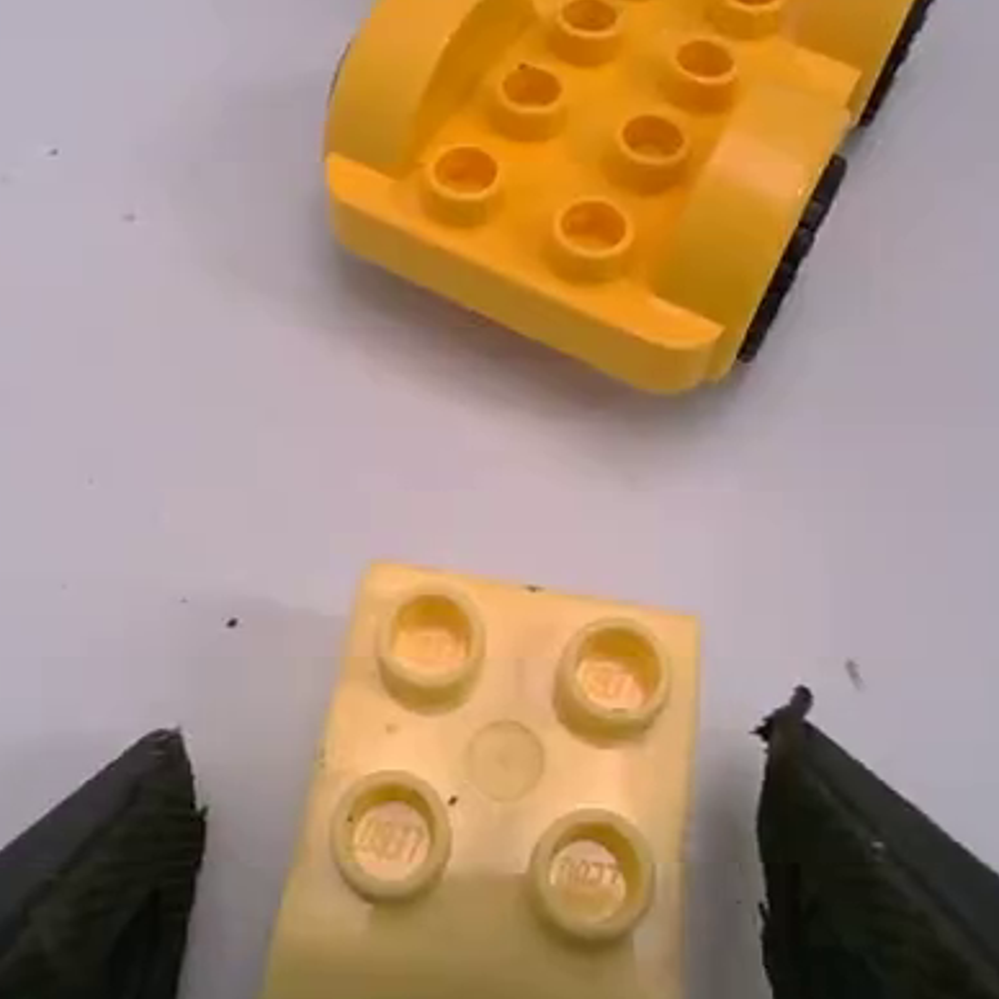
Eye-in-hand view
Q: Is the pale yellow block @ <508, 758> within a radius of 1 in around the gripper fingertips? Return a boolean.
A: true
